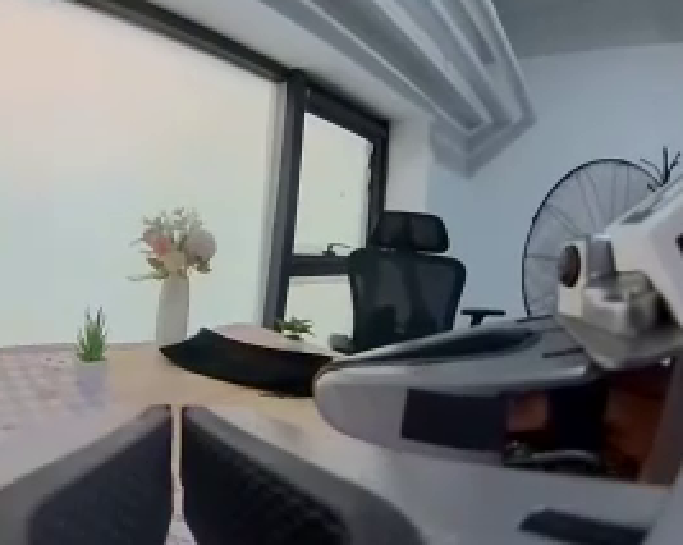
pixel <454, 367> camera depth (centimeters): 15
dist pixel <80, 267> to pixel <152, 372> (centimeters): 58
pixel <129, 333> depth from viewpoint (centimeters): 121
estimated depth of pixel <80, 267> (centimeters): 101
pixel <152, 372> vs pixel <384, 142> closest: pixel <152, 372>
